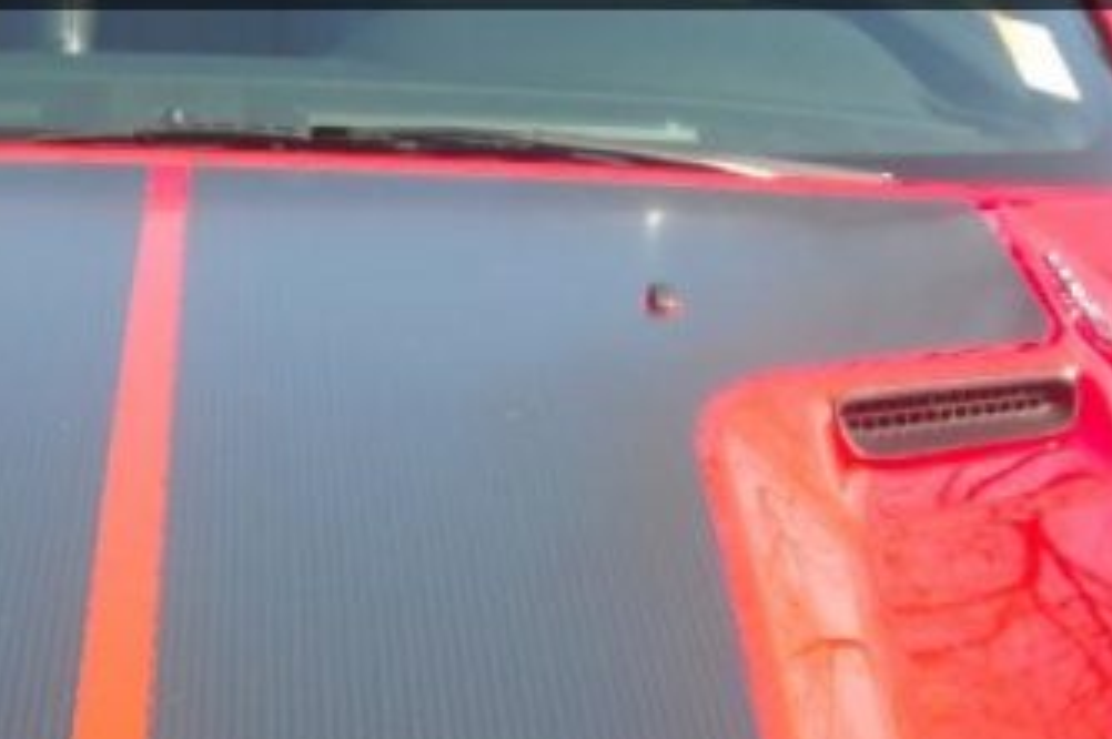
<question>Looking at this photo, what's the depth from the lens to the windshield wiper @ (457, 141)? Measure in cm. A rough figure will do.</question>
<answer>328</answer>
